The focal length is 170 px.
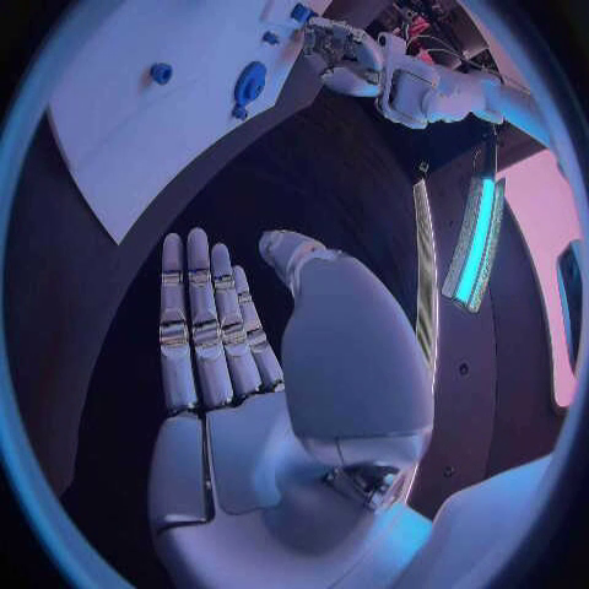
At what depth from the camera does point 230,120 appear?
205 mm

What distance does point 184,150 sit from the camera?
0.162m

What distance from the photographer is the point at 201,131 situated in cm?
16.8

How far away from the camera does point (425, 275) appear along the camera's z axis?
179.9 cm

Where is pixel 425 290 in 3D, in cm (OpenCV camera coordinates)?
(175.9, -3.0, 175.4)

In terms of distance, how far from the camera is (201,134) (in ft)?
0.563

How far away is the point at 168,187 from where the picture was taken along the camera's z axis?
17.8 cm

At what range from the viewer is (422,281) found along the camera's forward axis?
180.5 cm

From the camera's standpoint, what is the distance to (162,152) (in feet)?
0.419

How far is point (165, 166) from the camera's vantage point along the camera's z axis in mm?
146
